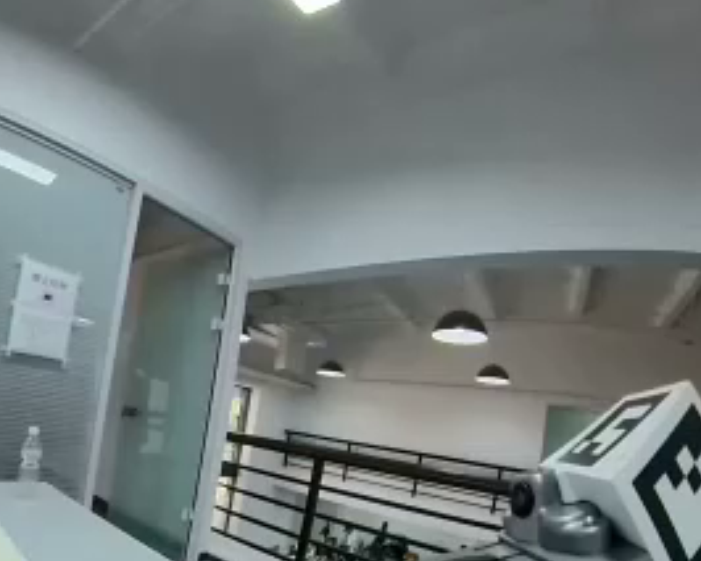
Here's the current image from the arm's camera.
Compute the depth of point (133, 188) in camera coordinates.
6.8 ft
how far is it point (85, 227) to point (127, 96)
3.1 ft
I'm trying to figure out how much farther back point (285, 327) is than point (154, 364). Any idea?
9.9 ft
